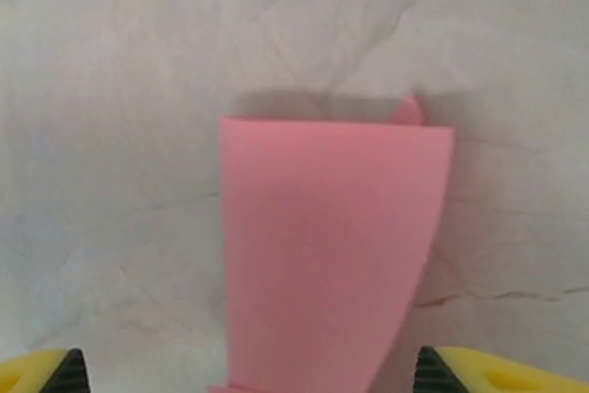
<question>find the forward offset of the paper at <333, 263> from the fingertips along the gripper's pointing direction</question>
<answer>111 mm</answer>
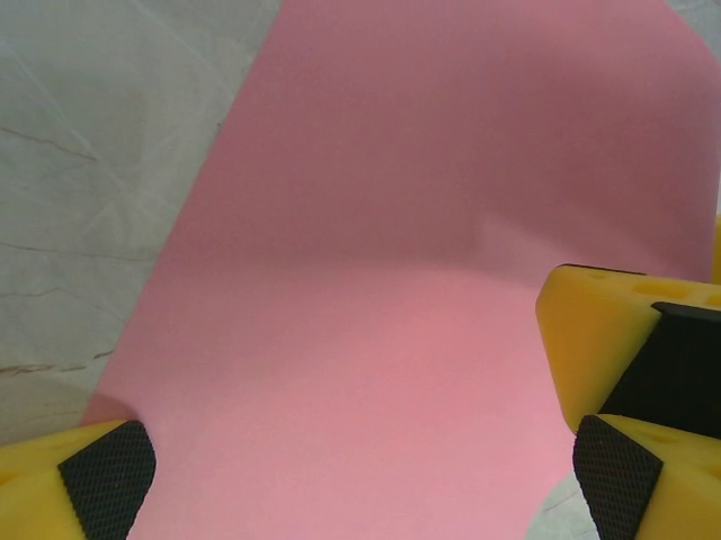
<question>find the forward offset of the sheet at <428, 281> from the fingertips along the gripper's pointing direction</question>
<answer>44 mm</answer>
